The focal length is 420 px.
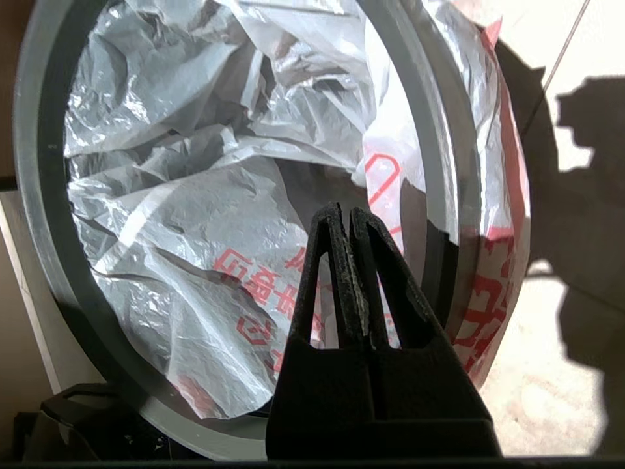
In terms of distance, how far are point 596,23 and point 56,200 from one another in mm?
403

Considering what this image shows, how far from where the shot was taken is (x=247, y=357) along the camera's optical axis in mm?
234

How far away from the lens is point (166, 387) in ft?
0.85

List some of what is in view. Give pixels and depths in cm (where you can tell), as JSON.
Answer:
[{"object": "new bag", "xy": [189, 215], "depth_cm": 27.4}, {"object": "grey hoop", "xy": [37, 196]}]

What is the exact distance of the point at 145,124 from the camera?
9.95 inches

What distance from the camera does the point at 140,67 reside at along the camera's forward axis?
0.23m

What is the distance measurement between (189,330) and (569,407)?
34.7cm

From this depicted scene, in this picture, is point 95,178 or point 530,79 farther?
point 530,79

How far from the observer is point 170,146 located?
0.926 feet

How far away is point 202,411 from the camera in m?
0.24

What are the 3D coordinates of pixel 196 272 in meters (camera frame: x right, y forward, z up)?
(-0.074, 0.266, -0.024)

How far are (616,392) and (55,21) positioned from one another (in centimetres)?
48.0

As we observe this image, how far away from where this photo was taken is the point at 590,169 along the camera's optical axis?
0.33 meters

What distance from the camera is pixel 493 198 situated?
0.14 m

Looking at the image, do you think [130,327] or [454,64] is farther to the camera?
[130,327]

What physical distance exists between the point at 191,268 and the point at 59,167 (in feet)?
0.34

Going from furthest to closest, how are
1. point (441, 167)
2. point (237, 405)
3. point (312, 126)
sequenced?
point (312, 126) > point (237, 405) > point (441, 167)

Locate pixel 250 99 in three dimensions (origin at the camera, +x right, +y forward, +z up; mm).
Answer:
(-45, 300, 97)
